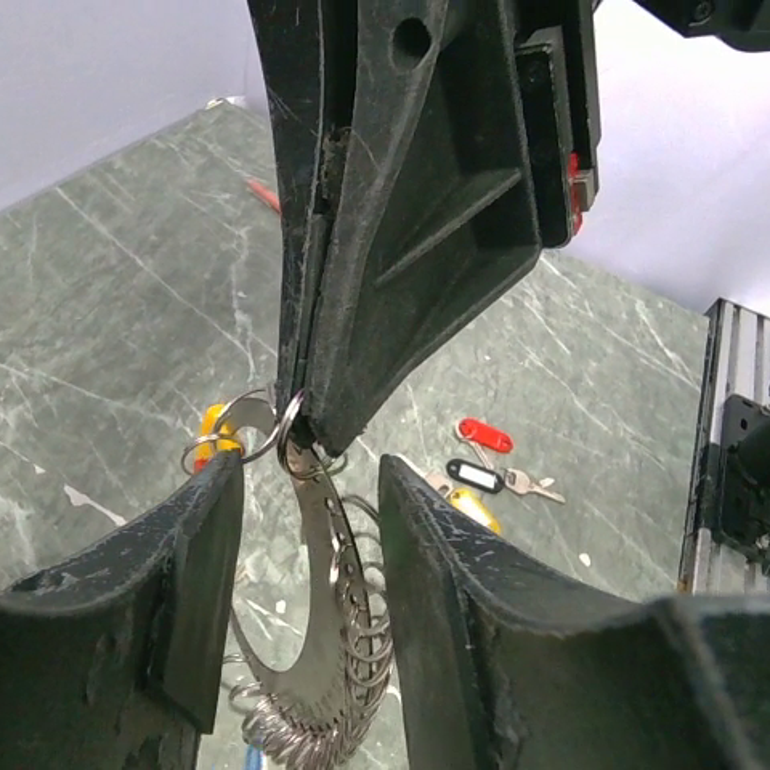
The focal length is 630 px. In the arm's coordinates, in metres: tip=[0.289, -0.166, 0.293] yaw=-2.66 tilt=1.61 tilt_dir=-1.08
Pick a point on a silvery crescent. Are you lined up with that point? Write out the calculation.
Silvery crescent: pixel (334, 642)
Spot straight below the gripper: (321, 468)
Error right in the picture: about 0.007 m
Error up in the picture: about -0.033 m
Picture right, in the arm's axes = (cos(yaw), sin(yaw)) = (cos(-2.66), sin(-2.66)) = (-0.886, -0.463)
Picture up, in the arm's axes = (-sin(yaw), cos(yaw)) = (0.463, -0.886)
Move = error right * picture right + error up * picture up = 0.007 * (-0.886, -0.463) + (-0.033) * (0.463, -0.886) = (-0.021, 0.026) m
New position = tip + move = (0.289, -0.166) + (-0.021, 0.026) = (0.268, -0.140) m
Length of the move = sqrt((-0.021)^2 + 0.026^2) = 0.033 m
Lined up (within 0.02 m)? 0.033 >= 0.02, so no
